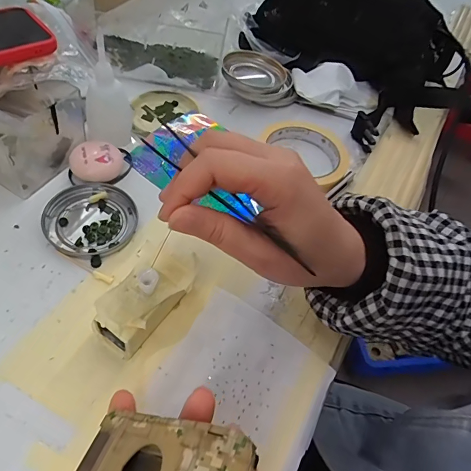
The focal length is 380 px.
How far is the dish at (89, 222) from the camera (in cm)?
34.1
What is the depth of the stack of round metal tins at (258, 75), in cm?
47.5
